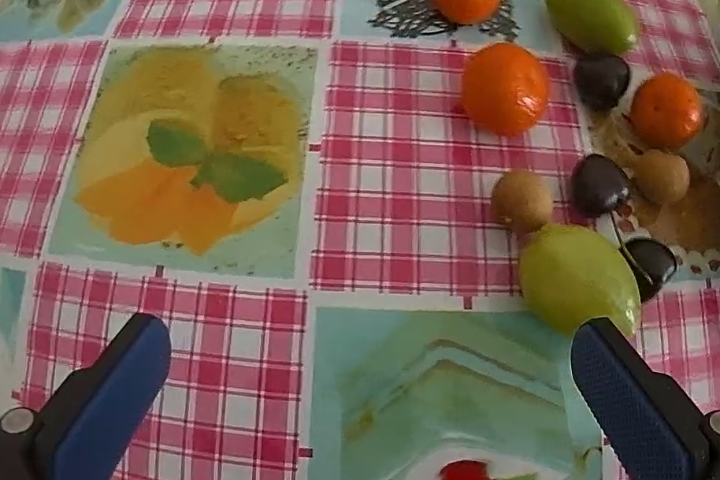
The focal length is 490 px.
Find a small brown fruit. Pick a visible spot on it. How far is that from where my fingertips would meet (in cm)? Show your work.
Where the fingertips would meet: pixel (365, 302), depth ≈ 13.1 cm
Small brown fruit: pixel (522, 206), depth ≈ 18.1 cm
Forward = object depth - fingertip depth = 18.1 - 13.1 = 5.0 cm
Right of the fingertips ≈ 6.1 cm
Down from the fingertips ≈ -2.3 cm
Distance = √(forward² + right² + down²) = √(5.0² + 6.1² + (-2.3)²) = 8.2 cm
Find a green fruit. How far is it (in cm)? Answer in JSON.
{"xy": [588, 10], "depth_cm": 22.0}
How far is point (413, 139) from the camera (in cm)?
21.5
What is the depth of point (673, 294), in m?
0.186
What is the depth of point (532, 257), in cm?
16.6
